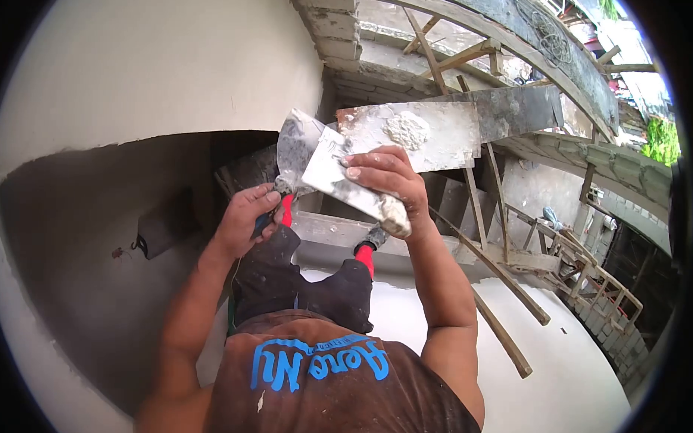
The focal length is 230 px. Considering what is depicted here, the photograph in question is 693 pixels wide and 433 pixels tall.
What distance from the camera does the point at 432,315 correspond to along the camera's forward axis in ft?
1.159

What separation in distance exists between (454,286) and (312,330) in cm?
23.7

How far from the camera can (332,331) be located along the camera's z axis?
36.3cm

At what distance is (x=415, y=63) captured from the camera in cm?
181.6

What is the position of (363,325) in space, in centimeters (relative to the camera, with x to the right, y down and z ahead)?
(4.7, 29.0, 56.1)

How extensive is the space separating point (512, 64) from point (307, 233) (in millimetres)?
6944

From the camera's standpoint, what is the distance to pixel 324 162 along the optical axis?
237mm

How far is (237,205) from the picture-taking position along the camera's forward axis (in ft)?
1.012

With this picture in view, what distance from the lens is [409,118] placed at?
3.430 ft

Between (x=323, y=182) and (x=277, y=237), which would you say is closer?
(x=323, y=182)

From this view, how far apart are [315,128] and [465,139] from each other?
1047 mm

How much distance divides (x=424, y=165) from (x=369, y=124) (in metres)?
0.349

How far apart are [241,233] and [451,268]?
318 mm

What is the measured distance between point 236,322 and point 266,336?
0.236 m

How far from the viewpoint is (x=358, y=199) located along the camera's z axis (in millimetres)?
213

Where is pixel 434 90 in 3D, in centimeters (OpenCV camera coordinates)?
(49.7, -69.3, 106.5)

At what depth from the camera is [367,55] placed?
200.8 cm

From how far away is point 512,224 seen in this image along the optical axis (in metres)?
2.461

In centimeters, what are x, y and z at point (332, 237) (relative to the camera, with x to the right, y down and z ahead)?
(-8.1, 12.3, 131.8)
